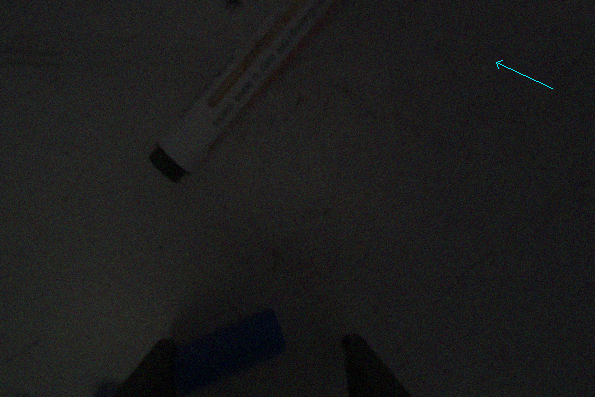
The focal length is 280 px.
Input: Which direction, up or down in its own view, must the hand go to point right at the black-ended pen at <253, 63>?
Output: up
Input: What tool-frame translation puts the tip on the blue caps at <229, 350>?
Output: 8 millimetres left, 5 millimetres up, 3 millimetres back
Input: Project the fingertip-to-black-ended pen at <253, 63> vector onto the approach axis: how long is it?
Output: roughly 28 millimetres
